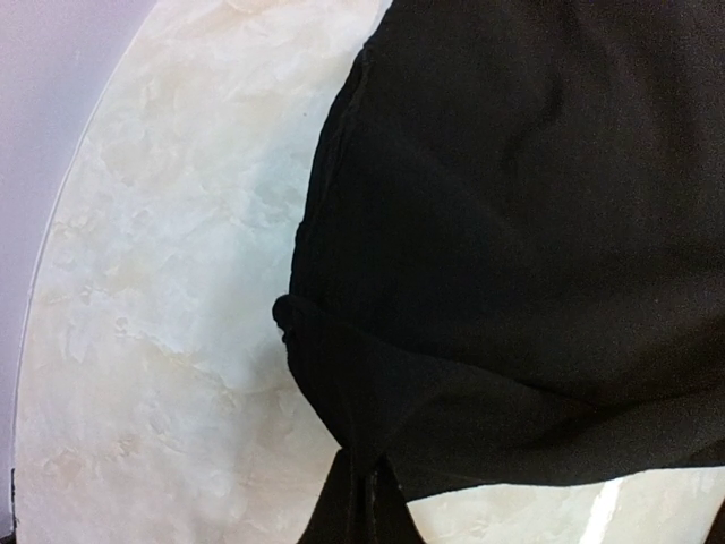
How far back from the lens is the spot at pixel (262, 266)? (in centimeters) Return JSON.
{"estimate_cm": 16.0}

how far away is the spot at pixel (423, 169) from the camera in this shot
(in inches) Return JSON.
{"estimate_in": 6.2}

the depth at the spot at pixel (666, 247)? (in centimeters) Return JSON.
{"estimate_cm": 14.6}

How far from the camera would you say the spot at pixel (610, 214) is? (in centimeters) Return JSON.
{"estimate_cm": 15.0}

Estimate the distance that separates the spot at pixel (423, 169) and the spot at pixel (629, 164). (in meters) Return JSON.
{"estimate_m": 0.105}

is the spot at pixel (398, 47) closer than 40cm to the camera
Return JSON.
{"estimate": true}

